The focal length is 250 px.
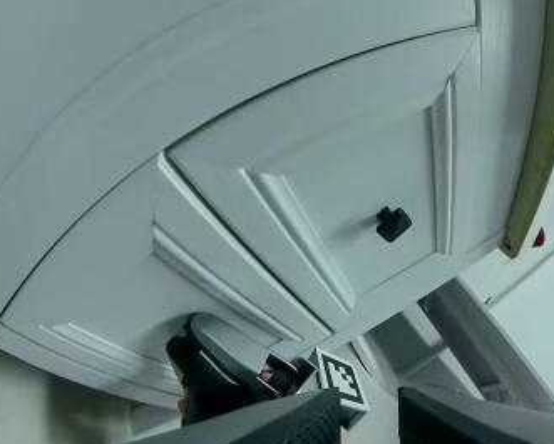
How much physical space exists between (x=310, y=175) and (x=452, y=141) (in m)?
0.124

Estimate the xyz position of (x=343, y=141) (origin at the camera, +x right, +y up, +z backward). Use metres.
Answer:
(0.043, 0.057, -0.171)

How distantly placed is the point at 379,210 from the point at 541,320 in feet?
4.060

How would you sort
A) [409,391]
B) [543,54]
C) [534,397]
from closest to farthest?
1. [409,391]
2. [543,54]
3. [534,397]

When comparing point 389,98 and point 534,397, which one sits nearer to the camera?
point 389,98

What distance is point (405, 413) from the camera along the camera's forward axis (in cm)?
7.8

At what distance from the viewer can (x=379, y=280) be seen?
275mm

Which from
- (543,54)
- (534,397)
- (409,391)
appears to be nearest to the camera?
(409,391)

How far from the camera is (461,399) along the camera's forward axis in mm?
62

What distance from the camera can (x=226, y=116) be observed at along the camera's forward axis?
152 mm

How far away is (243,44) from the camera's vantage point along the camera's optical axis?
131mm

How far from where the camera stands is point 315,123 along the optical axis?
162 millimetres

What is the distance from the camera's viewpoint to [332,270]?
0.246 metres

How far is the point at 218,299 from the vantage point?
0.779 feet

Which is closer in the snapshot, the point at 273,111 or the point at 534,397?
the point at 273,111

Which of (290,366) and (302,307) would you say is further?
(302,307)

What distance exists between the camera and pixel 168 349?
0.230 metres

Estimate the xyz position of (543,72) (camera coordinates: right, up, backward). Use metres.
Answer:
(0.229, 0.162, -0.139)

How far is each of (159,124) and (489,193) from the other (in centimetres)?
31.3

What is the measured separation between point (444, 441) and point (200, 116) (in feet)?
0.623

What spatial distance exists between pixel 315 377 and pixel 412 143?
23.3 centimetres

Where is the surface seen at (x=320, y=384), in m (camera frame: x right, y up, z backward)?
(0.032, -0.156, -0.213)

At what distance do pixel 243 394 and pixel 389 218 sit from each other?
0.667 feet
